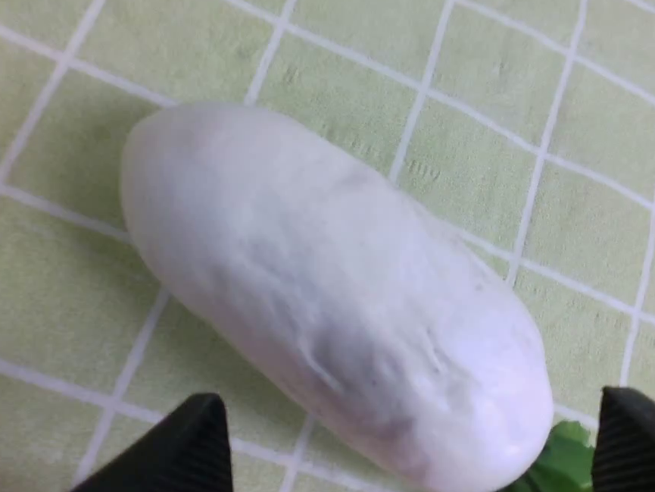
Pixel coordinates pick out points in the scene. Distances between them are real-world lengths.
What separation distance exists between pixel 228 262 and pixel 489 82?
0.123 m

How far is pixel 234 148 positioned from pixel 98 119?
0.056 m

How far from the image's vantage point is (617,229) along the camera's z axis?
0.744 feet

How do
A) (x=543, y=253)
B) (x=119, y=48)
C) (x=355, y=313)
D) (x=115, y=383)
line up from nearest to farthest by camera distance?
(x=355, y=313)
(x=115, y=383)
(x=119, y=48)
(x=543, y=253)

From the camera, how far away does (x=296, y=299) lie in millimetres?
145

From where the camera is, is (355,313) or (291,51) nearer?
(355,313)

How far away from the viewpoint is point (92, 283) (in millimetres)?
177

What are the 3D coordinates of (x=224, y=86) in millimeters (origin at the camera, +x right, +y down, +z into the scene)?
(-29, -45, 201)

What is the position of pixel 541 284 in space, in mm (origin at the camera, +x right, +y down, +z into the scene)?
(68, 12, 213)

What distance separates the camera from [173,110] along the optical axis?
16.8cm

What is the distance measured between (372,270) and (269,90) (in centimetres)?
8.1

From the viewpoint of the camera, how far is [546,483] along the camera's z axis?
172 mm

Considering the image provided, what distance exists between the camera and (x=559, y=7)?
0.243m

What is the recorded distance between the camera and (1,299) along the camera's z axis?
0.171m

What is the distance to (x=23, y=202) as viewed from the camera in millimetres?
178

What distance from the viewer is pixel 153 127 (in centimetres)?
16.5

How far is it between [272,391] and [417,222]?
0.062m

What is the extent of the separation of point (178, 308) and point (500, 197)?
10.5 centimetres

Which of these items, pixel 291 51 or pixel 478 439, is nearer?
pixel 478 439

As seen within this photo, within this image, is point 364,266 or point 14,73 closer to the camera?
point 364,266

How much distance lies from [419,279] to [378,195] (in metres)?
0.021

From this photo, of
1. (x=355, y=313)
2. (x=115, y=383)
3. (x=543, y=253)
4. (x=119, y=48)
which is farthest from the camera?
(x=543, y=253)

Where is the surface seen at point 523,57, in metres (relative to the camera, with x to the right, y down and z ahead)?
(0.067, -0.065, 0.233)
